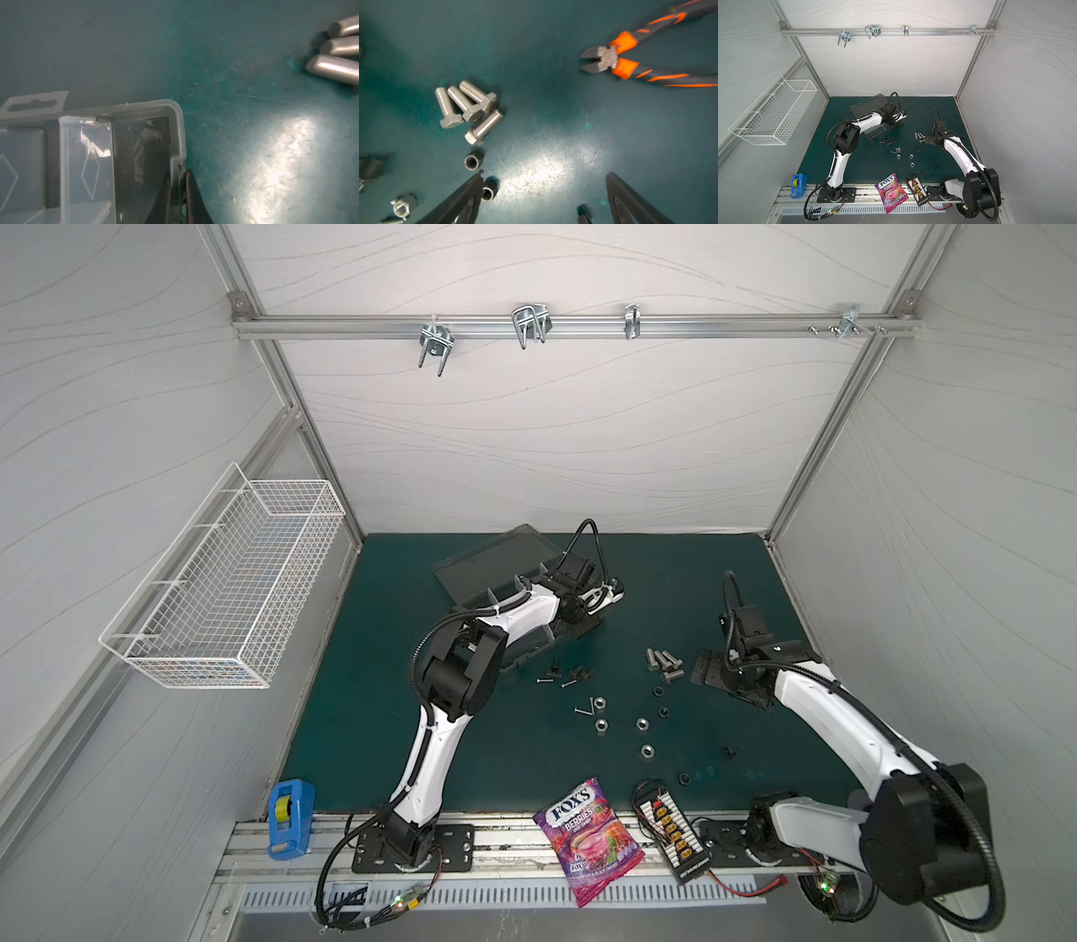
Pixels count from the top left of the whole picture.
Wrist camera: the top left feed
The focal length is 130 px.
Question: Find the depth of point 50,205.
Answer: About 12.1 centimeters.

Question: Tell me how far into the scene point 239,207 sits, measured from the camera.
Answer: It's roughly 11.1 centimeters from the lens.

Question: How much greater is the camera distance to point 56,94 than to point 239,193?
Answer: Point 56,94 is farther by 2.4 centimeters.

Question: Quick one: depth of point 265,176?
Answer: 11.0 centimeters.

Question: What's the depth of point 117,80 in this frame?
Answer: Depth: 13.0 centimeters.

